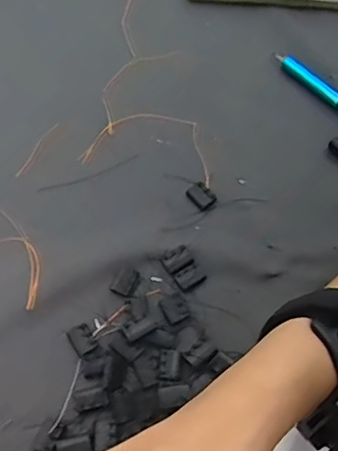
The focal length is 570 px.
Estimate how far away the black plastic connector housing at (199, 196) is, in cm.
42.1
